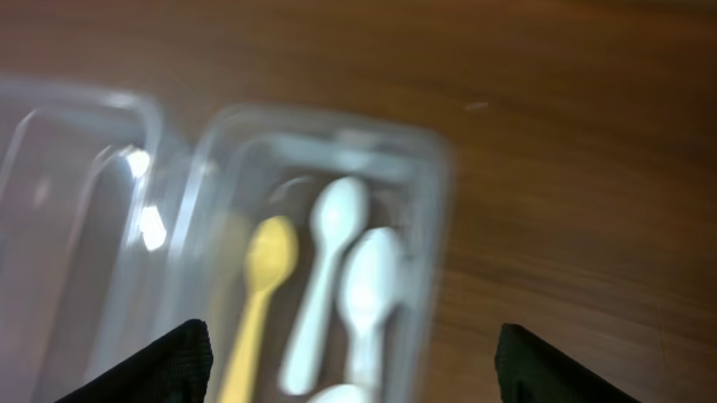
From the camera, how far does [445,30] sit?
310 mm

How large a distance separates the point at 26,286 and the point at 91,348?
0.078 meters

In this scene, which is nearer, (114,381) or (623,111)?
(114,381)

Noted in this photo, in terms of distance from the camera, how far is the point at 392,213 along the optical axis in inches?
11.40

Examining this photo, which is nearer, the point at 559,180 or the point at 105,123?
the point at 559,180

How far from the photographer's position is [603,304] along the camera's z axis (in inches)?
10.65

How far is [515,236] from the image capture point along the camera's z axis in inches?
11.10

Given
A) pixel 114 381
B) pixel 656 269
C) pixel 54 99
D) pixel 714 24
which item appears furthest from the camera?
pixel 54 99

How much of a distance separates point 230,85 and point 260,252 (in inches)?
5.64

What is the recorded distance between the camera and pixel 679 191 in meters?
0.278

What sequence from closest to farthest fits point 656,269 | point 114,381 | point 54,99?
point 114,381 < point 656,269 < point 54,99

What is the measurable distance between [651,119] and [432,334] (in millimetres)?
229

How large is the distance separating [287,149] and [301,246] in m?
0.079

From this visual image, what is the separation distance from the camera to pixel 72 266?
0.304m

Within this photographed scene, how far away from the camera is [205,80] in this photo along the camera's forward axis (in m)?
0.320

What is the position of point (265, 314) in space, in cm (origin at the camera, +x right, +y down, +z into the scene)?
(-6.9, 8.4, 28.6)

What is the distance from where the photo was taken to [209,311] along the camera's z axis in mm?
290

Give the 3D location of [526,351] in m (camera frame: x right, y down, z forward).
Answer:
(0.035, 0.031, 0.079)

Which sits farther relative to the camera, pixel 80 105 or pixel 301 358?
pixel 80 105

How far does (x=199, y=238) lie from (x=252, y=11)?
0.198 m

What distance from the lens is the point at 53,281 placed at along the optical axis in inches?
11.97

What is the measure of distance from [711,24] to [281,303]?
390mm

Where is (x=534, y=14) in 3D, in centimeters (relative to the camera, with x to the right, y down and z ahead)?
(14.1, -15.0, 30.6)
